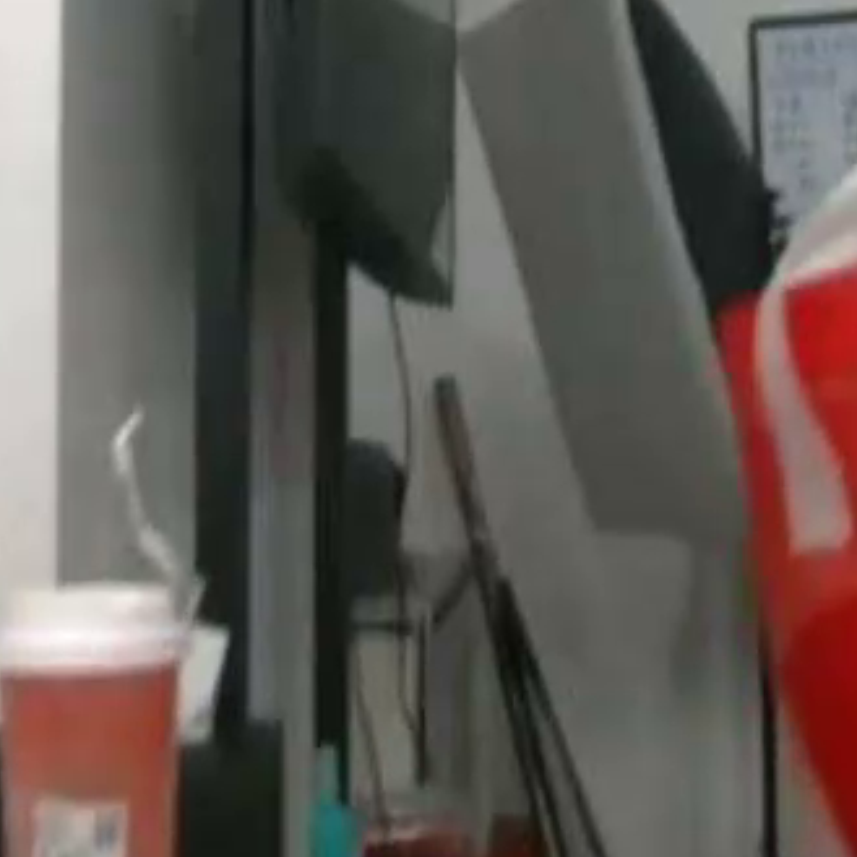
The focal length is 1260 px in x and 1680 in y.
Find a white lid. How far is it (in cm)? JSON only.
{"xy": [66, 629], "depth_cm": 52.3}
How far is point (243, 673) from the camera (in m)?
1.055
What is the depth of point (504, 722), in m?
3.216
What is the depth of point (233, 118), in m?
1.068
